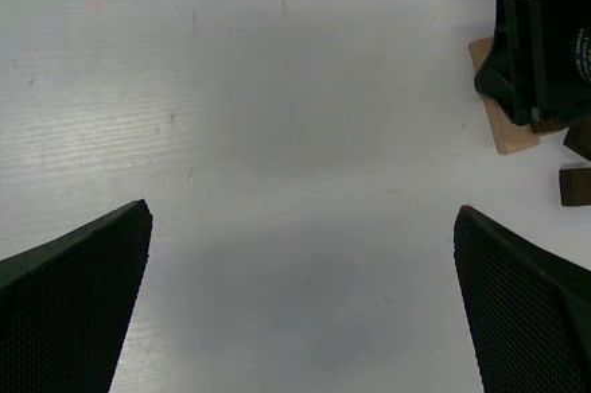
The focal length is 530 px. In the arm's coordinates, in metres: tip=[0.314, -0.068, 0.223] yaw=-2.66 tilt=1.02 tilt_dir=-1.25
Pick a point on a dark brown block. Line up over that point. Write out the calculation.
Dark brown block: at (580, 182)
Where the gripper would land: (235, 209)
Gap right in the picture: about 0.269 m
Gap up in the picture: about 0.023 m
Picture right, in the arm's axes = (cos(yaw), sin(yaw)) = (cos(-2.66), sin(-2.66)) = (-0.886, -0.463)
Picture up, in the arm's axes = (-sin(yaw), cos(yaw)) = (0.463, -0.886)
Move = gap right * picture right + gap up * picture up = 0.269 * (-0.886, -0.463) + 0.023 * (0.463, -0.886) = (-0.228, -0.145) m
New position = tip + move = (0.314, -0.068) + (-0.228, -0.145) = (0.086, -0.213) m
Length of the move = sqrt((-0.228)^2 + (-0.145)^2) = 0.270 m
Lined up before moving (within 0.02 m)? 0.270 >= 0.02, so no
